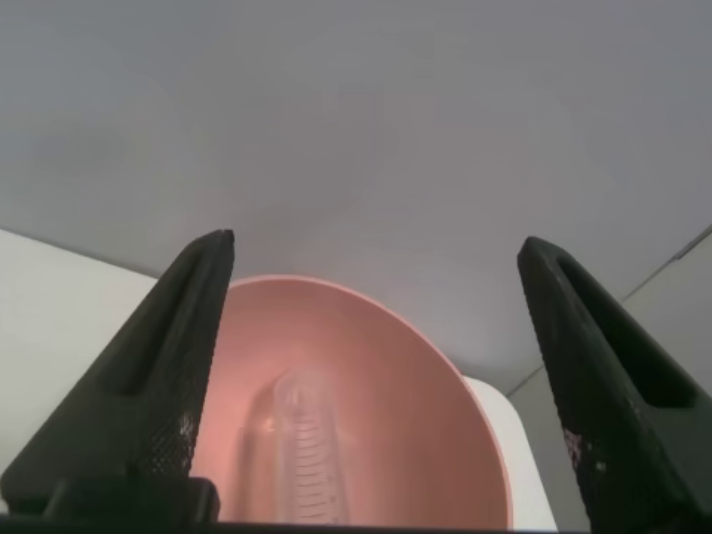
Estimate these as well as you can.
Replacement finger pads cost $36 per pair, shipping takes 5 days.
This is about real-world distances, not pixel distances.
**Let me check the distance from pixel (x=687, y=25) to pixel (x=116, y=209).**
about 11 inches

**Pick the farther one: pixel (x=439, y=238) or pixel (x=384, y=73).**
pixel (x=439, y=238)

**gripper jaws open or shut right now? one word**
Open

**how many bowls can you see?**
There is one bowl.

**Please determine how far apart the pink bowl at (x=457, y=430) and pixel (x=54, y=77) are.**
about 9 inches

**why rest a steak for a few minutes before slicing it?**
So it keeps its juices

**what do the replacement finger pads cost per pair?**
They cost $36 per pair.

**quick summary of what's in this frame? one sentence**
A clear tube with marked lines lies in a pink bowl on a white surface, with dark gripper fingers on either side and a grey wall behind.

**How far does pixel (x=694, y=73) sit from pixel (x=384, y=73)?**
about 6 inches

